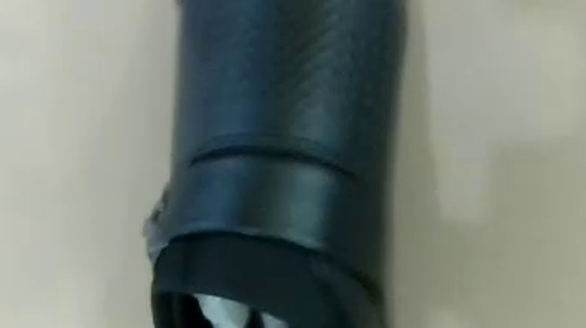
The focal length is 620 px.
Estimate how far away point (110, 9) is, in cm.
27.2
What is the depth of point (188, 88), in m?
0.20
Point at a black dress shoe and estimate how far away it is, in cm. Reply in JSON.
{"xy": [268, 218], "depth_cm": 17.3}
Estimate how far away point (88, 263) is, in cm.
30.9
